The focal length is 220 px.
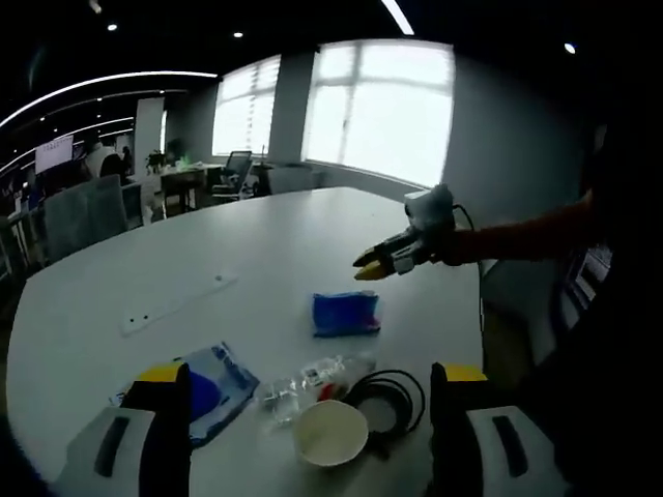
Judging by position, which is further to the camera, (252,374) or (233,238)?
(233,238)

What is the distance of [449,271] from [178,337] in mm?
726

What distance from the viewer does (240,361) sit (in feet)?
1.00

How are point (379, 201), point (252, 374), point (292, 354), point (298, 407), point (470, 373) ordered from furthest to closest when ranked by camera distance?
point (379, 201) > point (292, 354) > point (252, 374) > point (298, 407) > point (470, 373)

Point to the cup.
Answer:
(329, 432)

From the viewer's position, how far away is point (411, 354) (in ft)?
1.14

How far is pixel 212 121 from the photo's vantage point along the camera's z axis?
3.16 m

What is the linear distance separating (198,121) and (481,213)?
508.8cm

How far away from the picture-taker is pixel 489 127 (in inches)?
45.93

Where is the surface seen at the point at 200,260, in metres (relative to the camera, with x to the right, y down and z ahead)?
(-0.340, -0.005, 0.539)

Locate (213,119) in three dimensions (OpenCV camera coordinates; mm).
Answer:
(-2087, -2706, 3133)

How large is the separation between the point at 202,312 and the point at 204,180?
2.77m

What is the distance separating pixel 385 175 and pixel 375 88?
0.99 m

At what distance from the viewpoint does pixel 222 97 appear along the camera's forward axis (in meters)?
2.97

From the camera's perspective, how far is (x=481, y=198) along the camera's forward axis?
1462mm

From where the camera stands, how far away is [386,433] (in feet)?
0.73

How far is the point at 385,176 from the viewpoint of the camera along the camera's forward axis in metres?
2.06

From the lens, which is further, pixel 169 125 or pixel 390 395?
pixel 169 125
